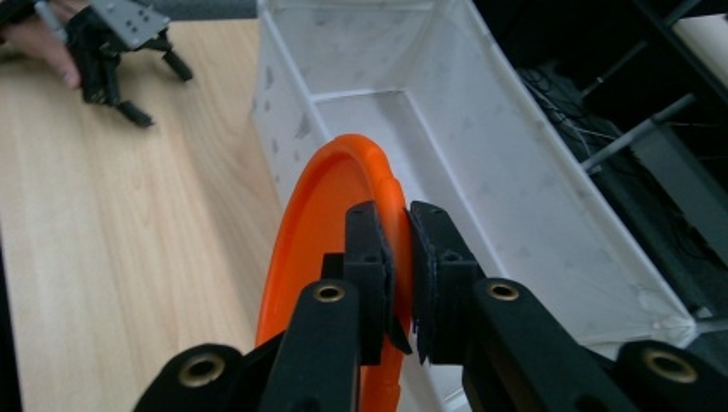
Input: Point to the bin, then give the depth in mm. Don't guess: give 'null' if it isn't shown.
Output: x=534, y=206, 470 mm
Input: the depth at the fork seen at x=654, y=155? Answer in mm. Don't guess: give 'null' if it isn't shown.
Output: null
